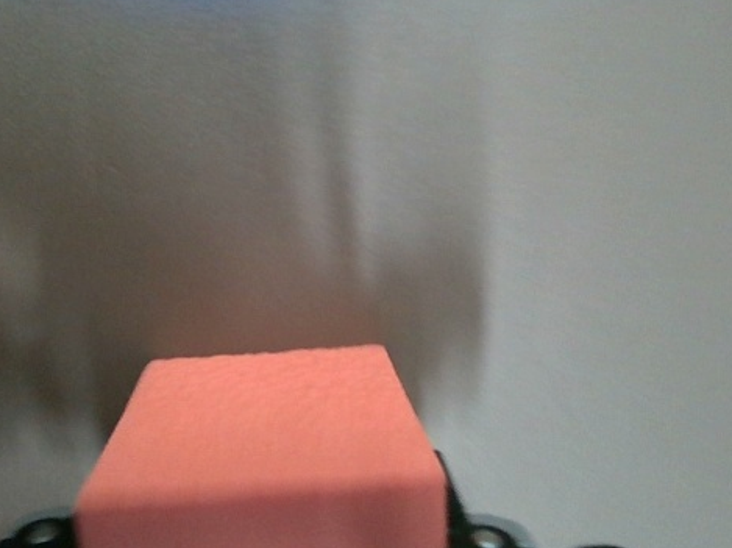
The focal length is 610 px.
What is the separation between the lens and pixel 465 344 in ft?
0.515

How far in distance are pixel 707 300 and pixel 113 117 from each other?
0.155m

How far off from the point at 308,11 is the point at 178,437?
0.092 metres

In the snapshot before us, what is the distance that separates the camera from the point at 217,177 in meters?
0.135

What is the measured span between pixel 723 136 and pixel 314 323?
109 mm

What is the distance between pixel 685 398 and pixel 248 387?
121 mm

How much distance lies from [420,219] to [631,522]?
0.112 metres

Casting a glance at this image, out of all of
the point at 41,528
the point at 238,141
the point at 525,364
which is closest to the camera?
the point at 41,528

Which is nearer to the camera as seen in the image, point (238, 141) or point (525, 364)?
point (238, 141)

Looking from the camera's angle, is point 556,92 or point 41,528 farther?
point 556,92

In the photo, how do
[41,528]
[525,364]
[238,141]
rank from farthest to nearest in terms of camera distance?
1. [525,364]
2. [238,141]
3. [41,528]

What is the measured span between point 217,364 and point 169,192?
42 mm

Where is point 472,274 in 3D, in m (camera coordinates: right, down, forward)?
(0.026, 0.000, 0.152)

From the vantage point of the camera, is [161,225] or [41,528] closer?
[41,528]

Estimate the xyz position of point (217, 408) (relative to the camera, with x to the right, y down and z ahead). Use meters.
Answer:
(-0.030, 0.027, 0.121)

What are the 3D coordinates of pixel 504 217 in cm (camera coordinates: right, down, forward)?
(3.3, -1.4, 14.9)

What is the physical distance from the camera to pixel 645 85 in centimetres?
14.6

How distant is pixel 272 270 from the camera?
0.143 m

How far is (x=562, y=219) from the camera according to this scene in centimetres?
15.2

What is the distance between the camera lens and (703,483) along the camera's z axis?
0.182 metres

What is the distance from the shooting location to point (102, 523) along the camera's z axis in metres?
0.092

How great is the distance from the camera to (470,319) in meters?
0.155

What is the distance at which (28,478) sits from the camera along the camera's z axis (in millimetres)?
148
